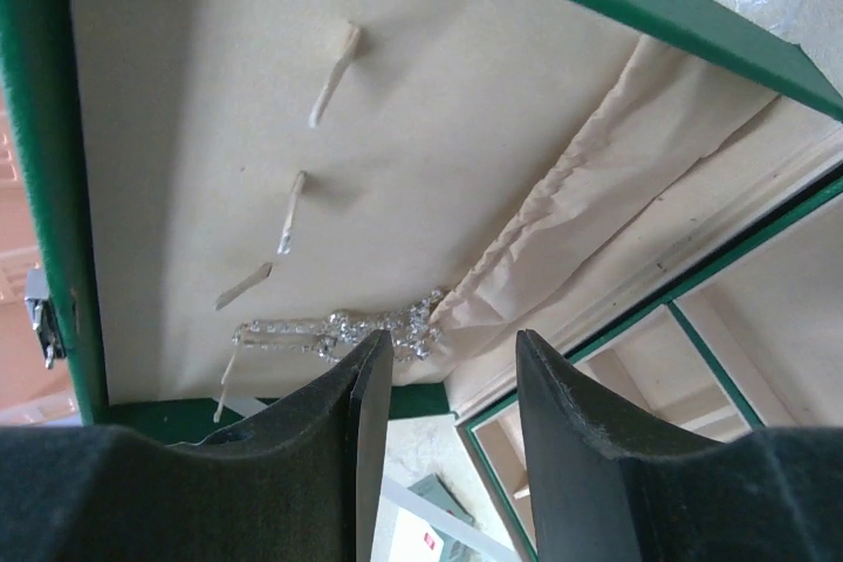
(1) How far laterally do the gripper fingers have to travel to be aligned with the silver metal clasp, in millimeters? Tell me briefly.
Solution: Maybe 87 mm to the left.
